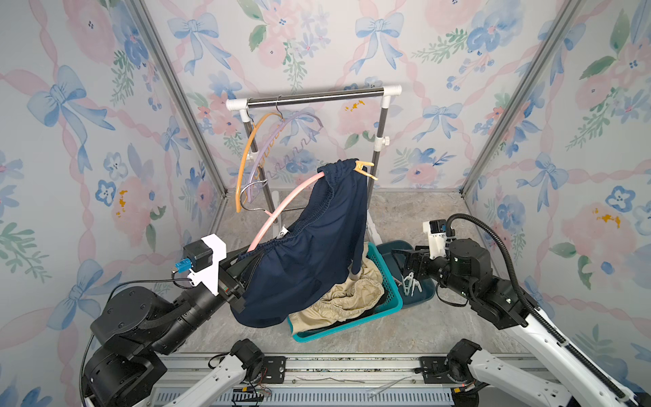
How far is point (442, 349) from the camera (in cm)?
80.3
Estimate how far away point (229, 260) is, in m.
0.422
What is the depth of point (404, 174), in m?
1.212
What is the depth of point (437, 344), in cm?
80.8
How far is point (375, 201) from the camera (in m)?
1.199
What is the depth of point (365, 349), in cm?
79.9
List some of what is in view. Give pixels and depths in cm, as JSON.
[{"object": "black shorts", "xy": [383, 301], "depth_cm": 81.5}, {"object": "silver aluminium corner post", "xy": [194, 124], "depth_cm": 97.3}]
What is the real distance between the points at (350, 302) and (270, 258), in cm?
36.4
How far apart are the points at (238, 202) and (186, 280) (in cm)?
34.8
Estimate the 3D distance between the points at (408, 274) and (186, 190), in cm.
86.0
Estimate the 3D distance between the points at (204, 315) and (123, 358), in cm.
10.7
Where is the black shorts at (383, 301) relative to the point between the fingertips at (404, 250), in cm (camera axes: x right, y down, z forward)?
-3.4, 18.1, 11.7
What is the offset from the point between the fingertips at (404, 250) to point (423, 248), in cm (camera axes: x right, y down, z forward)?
5.3, -0.6, -0.2
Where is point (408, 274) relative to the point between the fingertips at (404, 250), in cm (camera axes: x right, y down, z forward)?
-1.5, 5.0, -7.8
